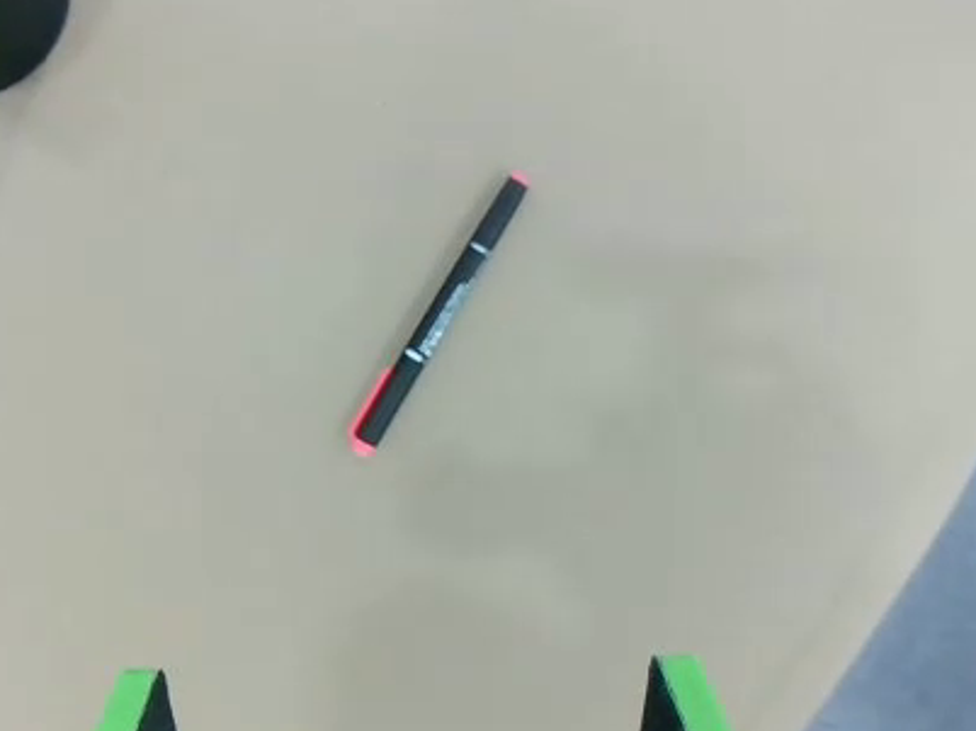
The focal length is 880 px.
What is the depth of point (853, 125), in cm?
34.8
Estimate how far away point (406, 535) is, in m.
0.391
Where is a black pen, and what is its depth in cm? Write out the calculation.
Position in the image: (399, 377)
Edges: (355, 449), (522, 176)
Apparent span = sqrt((522 - 355)^2 + (449 - 176)^2) = 320 px
Real span ≈ 13.5 cm
Distance = focal length * real span / apparent span = 880 * 13.5 / 320 = 37.1 cm
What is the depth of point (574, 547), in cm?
39.0
